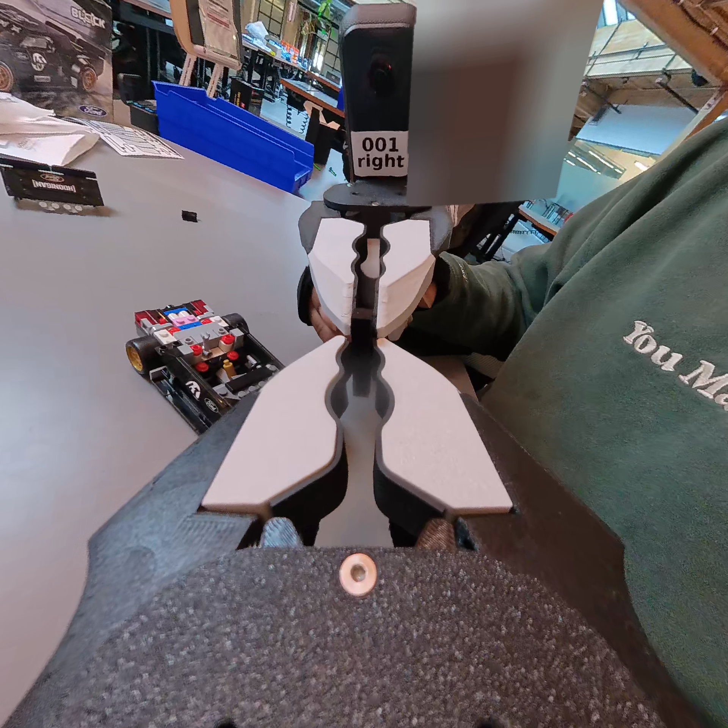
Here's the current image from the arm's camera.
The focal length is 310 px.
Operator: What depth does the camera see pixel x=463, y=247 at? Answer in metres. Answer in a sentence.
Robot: In this image, the depth of pixel x=463, y=247 is roughly 1.079 m.
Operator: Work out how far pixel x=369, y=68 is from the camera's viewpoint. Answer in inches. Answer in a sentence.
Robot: Pixel x=369, y=68 is at a depth of 6.4 in.
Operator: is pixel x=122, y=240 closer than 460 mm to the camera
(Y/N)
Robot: Y
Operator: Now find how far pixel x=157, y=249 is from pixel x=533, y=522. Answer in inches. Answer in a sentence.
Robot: The segment joining pixel x=533, y=522 and pixel x=157, y=249 has a length of 14.8 in.
